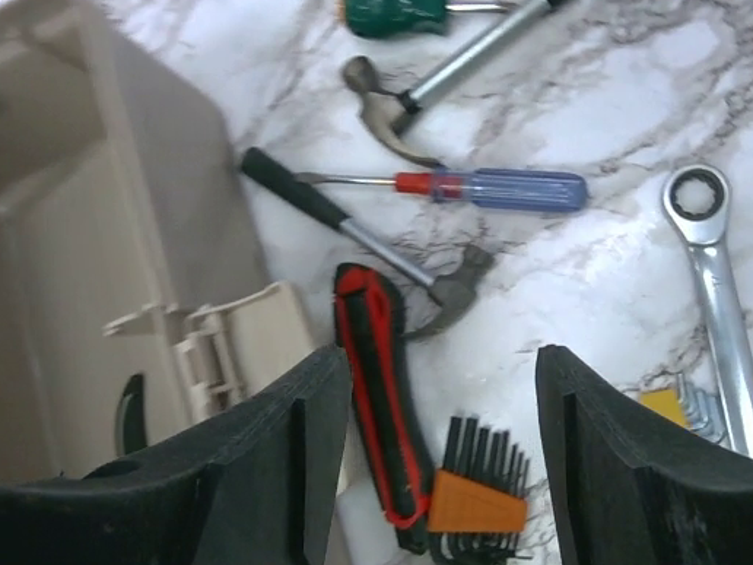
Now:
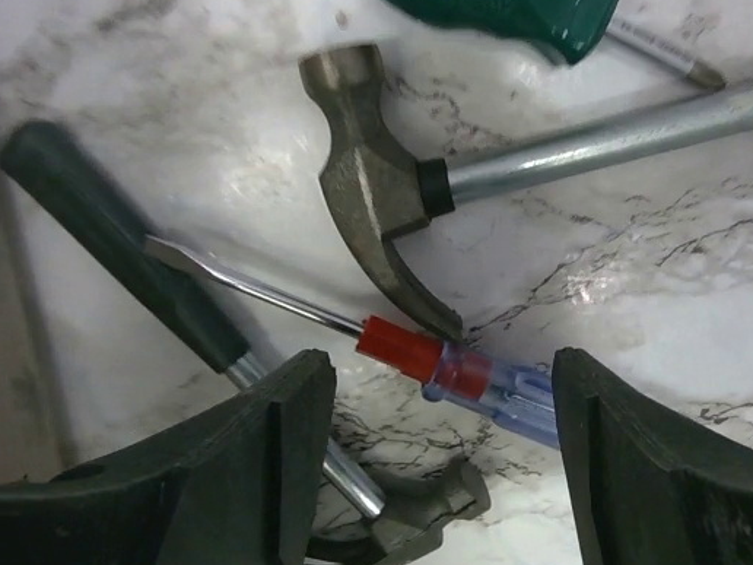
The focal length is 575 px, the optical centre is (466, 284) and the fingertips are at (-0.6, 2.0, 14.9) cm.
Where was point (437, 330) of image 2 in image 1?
[433, 171]
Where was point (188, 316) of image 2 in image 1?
[319, 203]
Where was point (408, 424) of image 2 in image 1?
[440, 239]
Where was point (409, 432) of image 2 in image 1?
[442, 243]
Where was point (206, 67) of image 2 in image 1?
[311, 105]
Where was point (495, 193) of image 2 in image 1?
[440, 98]
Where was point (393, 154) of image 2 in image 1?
[385, 92]
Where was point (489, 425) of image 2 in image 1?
[484, 222]
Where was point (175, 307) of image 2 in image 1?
[312, 200]
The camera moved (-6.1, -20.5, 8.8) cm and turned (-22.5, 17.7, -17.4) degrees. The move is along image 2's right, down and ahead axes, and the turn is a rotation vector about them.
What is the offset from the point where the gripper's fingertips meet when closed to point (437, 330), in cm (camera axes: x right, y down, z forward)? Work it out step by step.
In image 1: (433, 171)
Lens distortion: small
Without the rotation = (433, 171) rotated by (22.5, -17.7, 17.4) degrees = (308, -152)
Parallax in y = -152 - 330 = -482 px
Pixels from centre = -152 - 284 = -436 px
Depth = (focal length * move down - pixels from centre * move ahead) / parallax = (575 * (-20.5) - (-436) * 8.8) / (-482) = (-11787.5 - (-3836.8)) / (-482) = -7950.7 / (-482) = 16.5 cm
Right of the camera = (x - centre x) * depth / focal length = (437 - 466) * 16.5 / 575 = -0.8 cm
Down from the camera = (y - centre y) * depth / focal length = (330 - 284) * 16.5 / 575 = 1.3 cm
From the fingertips = (right, down, depth) - fingertips = (-0.8, 1.3, 16.5) - (-0.6, 2.0, 14.9) = (-0.2, -0.7, 1.6) cm
Between the fingers? no
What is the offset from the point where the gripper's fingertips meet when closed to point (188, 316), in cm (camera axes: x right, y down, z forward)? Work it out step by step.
In image 1: (319, 203)
Lens distortion: small
Without the rotation = (319, 203) rotated by (22.5, -17.7, 17.4) degrees = (143, -179)
Parallax in y = -179 - 316 = -495 px
Pixels from centre = -179 - 284 = -463 px
Depth = (focal length * move down - pixels from centre * move ahead) / parallax = (575 * (-20.5) - (-463) * 8.8) / (-495) = (-11787.5 - (-4074.4)) / (-495) = -7713.1 / (-495) = 15.6 cm
Right of the camera = (x - centre x) * depth / focal length = (188 - 466) * 15.6 / 575 = -7.5 cm
Down from the camera = (y - centre y) * depth / focal length = (316 - 284) * 15.6 / 575 = 0.9 cm
From the fingertips = (right, down, depth) - fingertips = (-7.5, 0.9, 15.6) - (-0.6, 2.0, 14.9) = (-6.9, -1.1, 0.7) cm
Between the fingers? no
